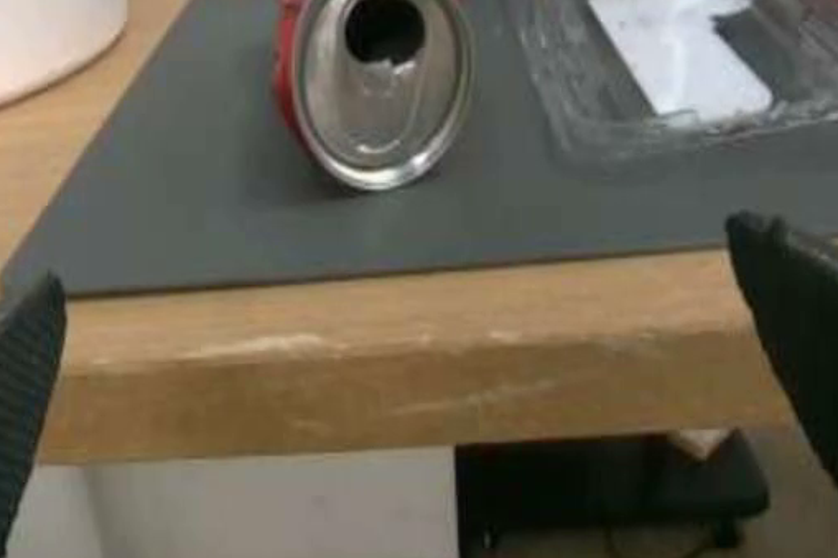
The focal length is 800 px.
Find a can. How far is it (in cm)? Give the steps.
Location: (371, 79)
Edge pixels: (279, 23), (466, 23)
Size in pixels = 466 − 279 = 187 px
True size ≈ 5.5 cm
Depth = focal length × true size ÷ size in pixels = 800 × 5.5 ÷ 187 = 23.5 cm
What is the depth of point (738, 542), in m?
1.117
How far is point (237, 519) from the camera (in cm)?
105.7
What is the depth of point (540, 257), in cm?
21.0
